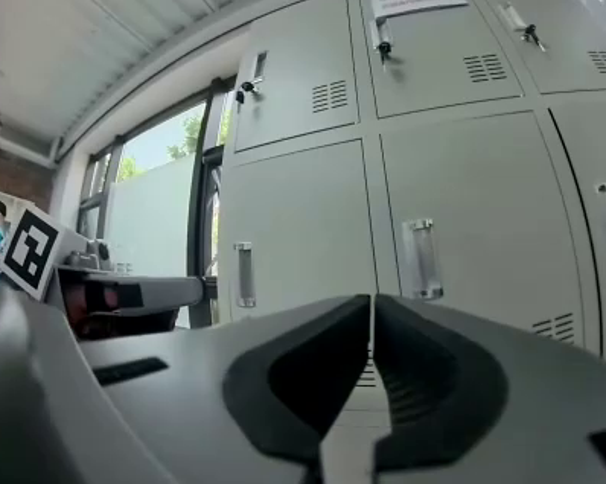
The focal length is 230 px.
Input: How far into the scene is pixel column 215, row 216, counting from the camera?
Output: 159.6 cm
